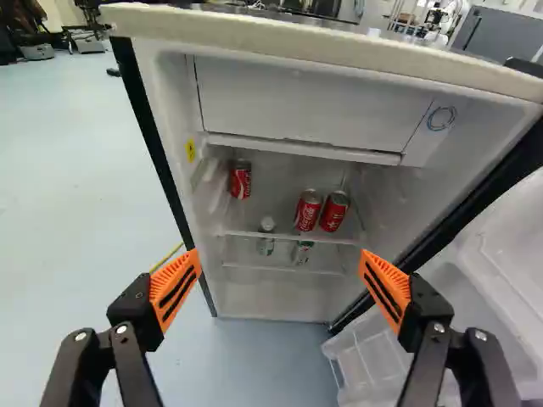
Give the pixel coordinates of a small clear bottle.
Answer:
(265, 238)

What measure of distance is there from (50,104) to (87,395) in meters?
2.79

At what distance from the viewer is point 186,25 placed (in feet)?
0.55

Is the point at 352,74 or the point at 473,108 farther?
the point at 473,108

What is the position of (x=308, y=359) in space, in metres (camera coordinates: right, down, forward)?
(0.097, 0.491, 0.672)

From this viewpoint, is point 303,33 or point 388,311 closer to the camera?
point 388,311

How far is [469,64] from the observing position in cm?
18.4

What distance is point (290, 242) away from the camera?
0.68 metres

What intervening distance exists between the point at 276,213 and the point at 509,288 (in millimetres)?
548

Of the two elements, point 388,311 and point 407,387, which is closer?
point 407,387

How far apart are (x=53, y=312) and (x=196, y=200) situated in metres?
0.81

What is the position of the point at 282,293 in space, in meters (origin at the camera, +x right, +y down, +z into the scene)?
(0.014, 0.320, 0.792)

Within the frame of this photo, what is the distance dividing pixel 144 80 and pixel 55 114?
2375mm

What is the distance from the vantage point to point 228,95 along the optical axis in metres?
0.28

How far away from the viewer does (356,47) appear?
17.8 cm

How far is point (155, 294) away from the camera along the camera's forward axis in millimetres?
122

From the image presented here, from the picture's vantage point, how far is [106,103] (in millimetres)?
1885

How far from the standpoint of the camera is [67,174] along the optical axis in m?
1.15
